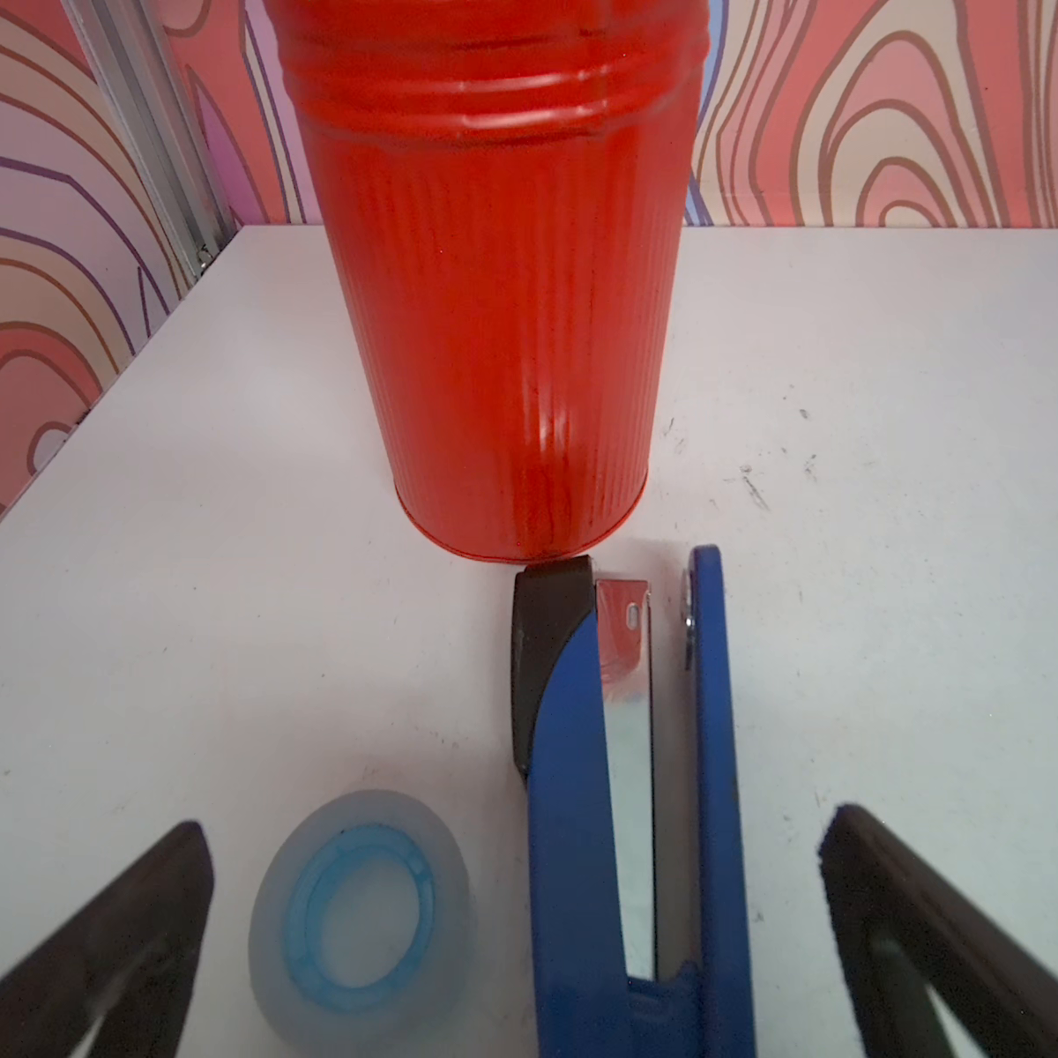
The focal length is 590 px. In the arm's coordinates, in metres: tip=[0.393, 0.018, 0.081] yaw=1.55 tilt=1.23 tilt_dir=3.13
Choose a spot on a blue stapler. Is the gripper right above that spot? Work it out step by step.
Blue stapler: at (612, 1011)
Going straight down, the gripper lands at: (502, 945)
Offset right in the picture ≈ 0.022 m
Offset up in the picture ≈ -0.015 m
Picture right, in the arm's axes = (cos(yaw), sin(yaw)) = (cos(1.55), sin(1.55)) = (0.021, 1.000)
Picture up, in the arm's axes = (-sin(yaw), cos(yaw)) = (-1.000, 0.021)
Move = offset right * picture right + offset up * picture up = 0.022 * (0.021, 1.000) + (-0.015) * (-1.000, 0.021) = (0.015, 0.022) m
New position = tip + move = (0.393, 0.018) + (0.015, 0.022) = (0.408, 0.040) m
Length of the move = sqrt(0.015^2 + 0.022^2) = 0.027 m
Lined up (within 0.02 m)? 0.027 >= 0.02, so no
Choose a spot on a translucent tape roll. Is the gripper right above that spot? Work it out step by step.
Translucent tape roll: at (365, 912)
Going straight down, the gripper lands at: (502, 945)
Offset right in the picture ≈ -0.034 m
Offset up in the picture ≈ 0.006 m
Picture right, in the arm's axes = (cos(yaw), sin(yaw)) = (cos(1.55), sin(1.55)) = (0.021, 1.000)
Picture up, in the arm's axes = (-sin(yaw), cos(yaw)) = (-1.000, 0.021)
Move = offset right * picture right + offset up * picture up = -0.034 * (0.021, 1.000) + 0.006 * (-1.000, 0.021) = (-0.007, -0.034) m
New position = tip + move = (0.393, 0.018) + (-0.007, -0.034) = (0.386, -0.016) m
Length of the move = sqrt((-0.007)^2 + (-0.034)^2) = 0.035 m
Lined up (within 0.02 m)? 0.035 >= 0.02, so no
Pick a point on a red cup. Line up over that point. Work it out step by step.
Red cup: at (495, 122)
Going straight down, the gripper lands at: (502, 945)
Offset right in the picture ≈ 0.002 m
Offset up in the picture ≈ 0.104 m
Picture right, in the arm's axes = (cos(yaw), sin(yaw)) = (cos(1.55), sin(1.55)) = (0.021, 1.000)
Picture up, in the arm's axes = (-sin(yaw), cos(yaw)) = (-1.000, 0.021)
Move = offset right * picture right + offset up * picture up = 0.002 * (0.021, 1.000) + 0.104 * (-1.000, 0.021) = (-0.104, 0.004) m
New position = tip + move = (0.393, 0.018) + (-0.104, 0.004) = (0.289, 0.022) m
Length of the move = sqrt((-0.104)^2 + 0.004^2) = 0.104 m
Lined up already (within 0.02 m)? 0.104 >= 0.02, so no
